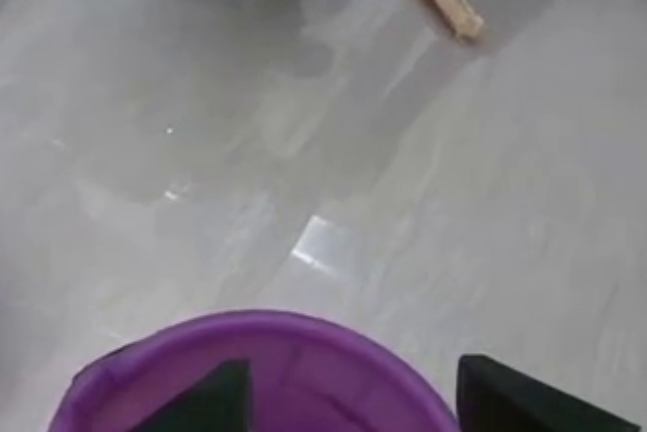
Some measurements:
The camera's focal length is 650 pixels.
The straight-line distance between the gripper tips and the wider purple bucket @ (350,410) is 0.178 meters.
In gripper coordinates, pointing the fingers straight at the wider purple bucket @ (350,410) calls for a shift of 0.015 meters to the right and 0.095 meters down.
